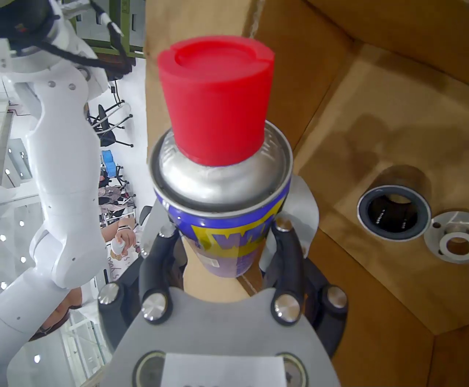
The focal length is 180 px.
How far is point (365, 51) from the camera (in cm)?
15.7
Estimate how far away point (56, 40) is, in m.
0.14
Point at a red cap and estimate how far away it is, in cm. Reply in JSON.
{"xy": [215, 81], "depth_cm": 4.3}
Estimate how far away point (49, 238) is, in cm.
27.7
